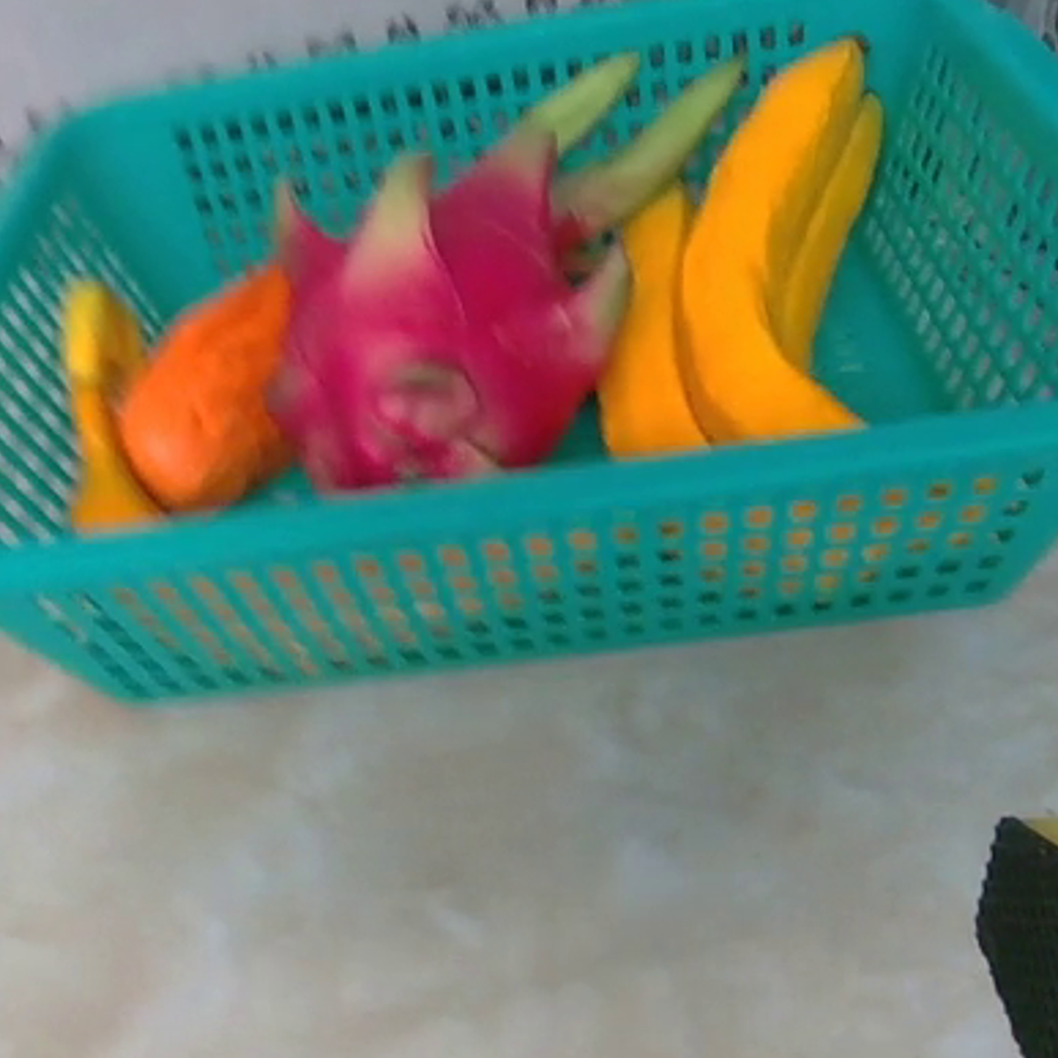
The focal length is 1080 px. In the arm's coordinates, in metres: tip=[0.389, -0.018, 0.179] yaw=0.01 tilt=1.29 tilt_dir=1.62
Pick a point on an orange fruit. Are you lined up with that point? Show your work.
Orange fruit: pixel (206, 389)
Where the gripper would land, going straight down: below the image
Offset right in the image ≈ -0.104 m
Offset up in the image ≈ 0.240 m
Image right, in the arm's axes = (cos(yaw), sin(yaw)) = (cos(0.01), sin(0.01)) = (1.000, 0.010)
Image up, in the arm's axes = (-sin(yaw), cos(yaw)) = (-0.010, 1.000)
Move = offset right * image right + offset up * image up = -0.104 * (1.000, 0.010) + 0.240 * (-0.010, 1.000) = (-0.106, 0.239) m
Goal = tip + move = (0.389, -0.018) + (-0.106, 0.239) = (0.283, 0.221) m
Distance to move = sqrt((-0.106)^2 + 0.239^2) = 0.261 m
Lined up (within 0.02 m)? 0.261 >= 0.02, so no
